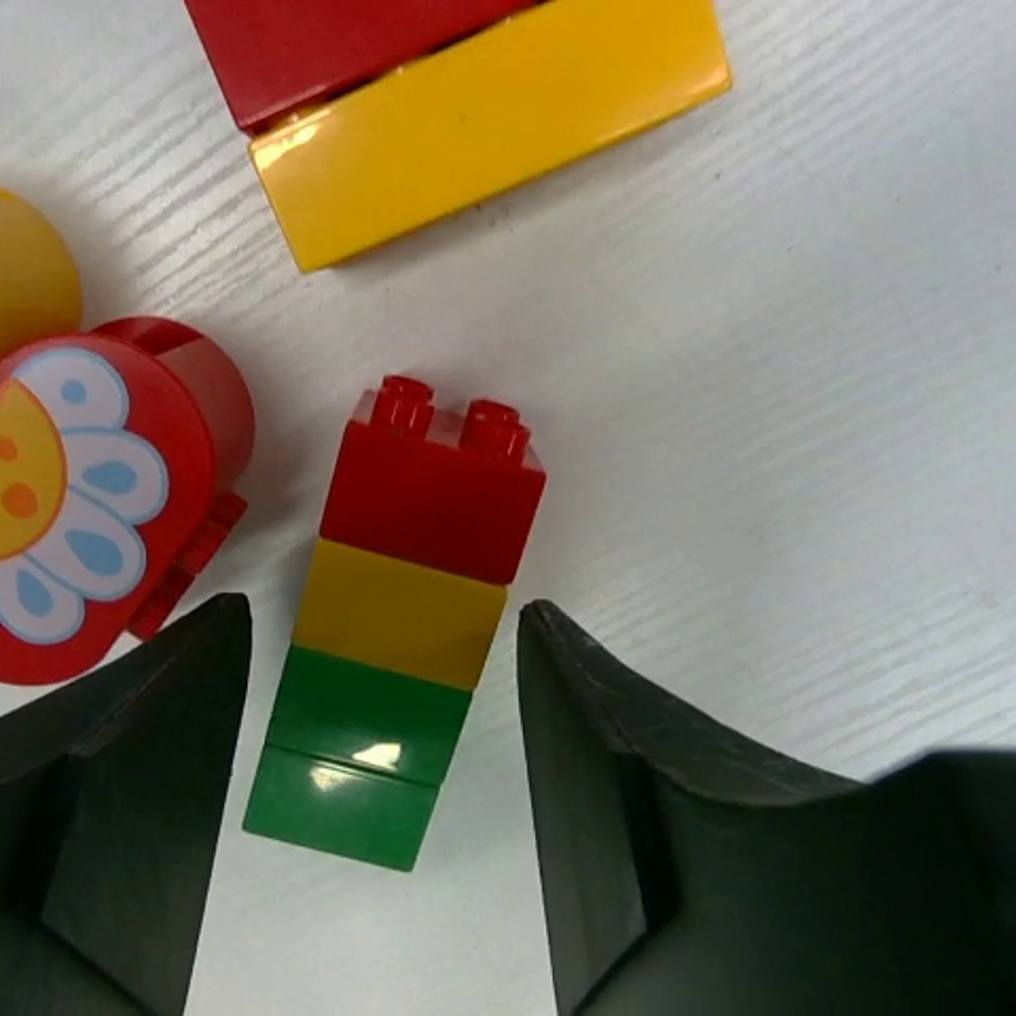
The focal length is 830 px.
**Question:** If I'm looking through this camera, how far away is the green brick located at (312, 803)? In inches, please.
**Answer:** 5.9 in

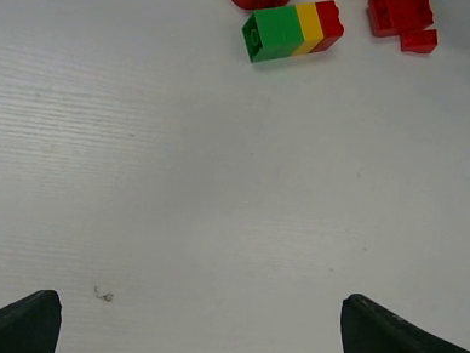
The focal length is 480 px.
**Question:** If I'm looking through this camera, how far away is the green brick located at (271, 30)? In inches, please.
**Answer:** 15.1 in

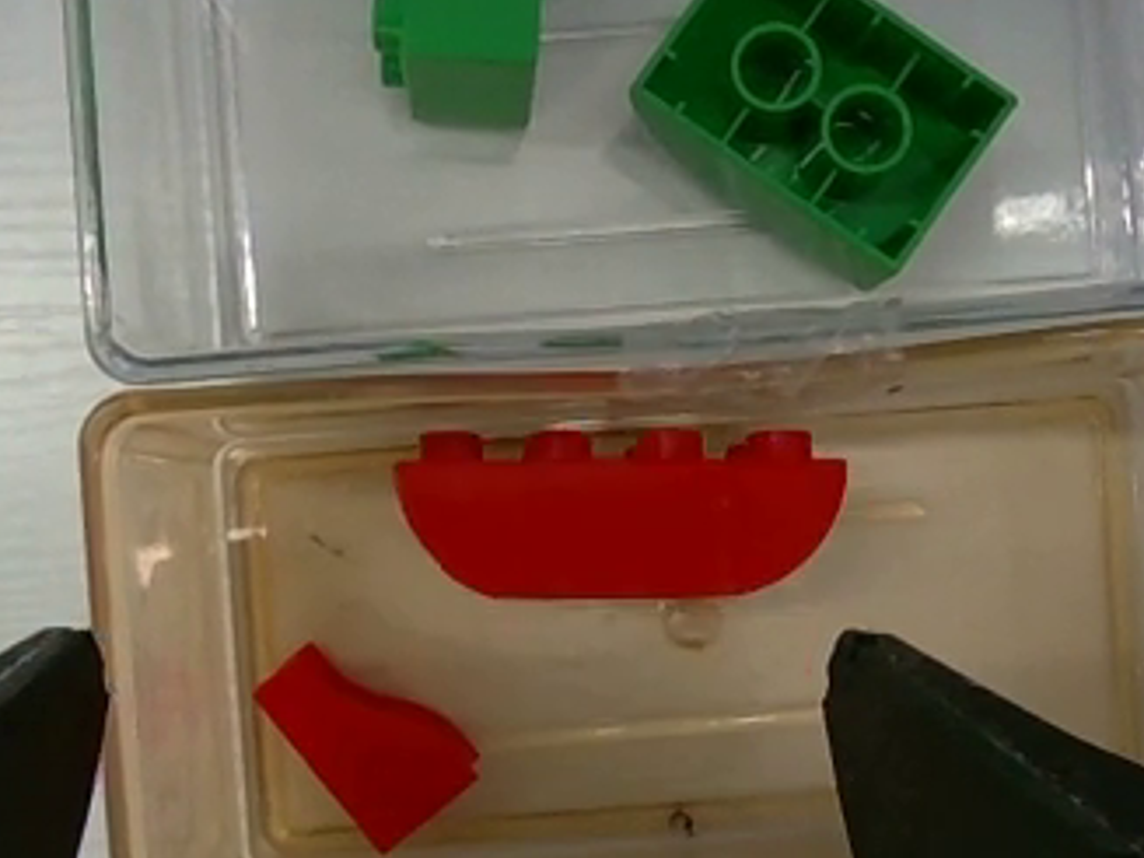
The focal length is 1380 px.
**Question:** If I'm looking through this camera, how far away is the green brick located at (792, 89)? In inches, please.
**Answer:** 8.2 in

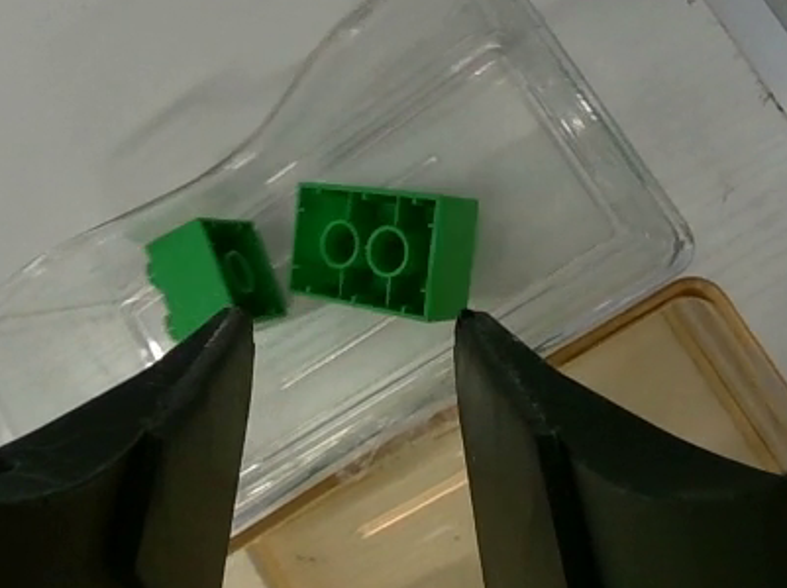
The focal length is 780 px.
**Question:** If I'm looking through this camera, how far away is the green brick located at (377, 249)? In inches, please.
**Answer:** 7.6 in

